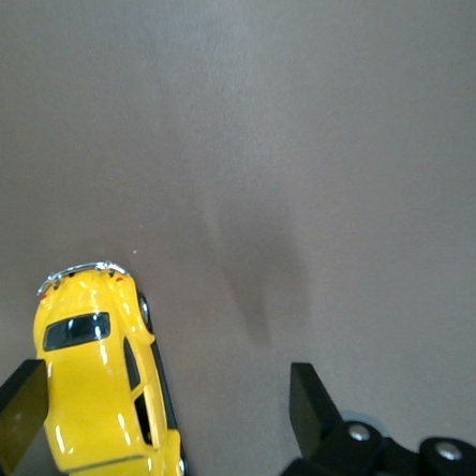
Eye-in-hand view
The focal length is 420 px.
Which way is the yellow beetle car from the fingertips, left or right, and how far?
Left 0.021 metres.
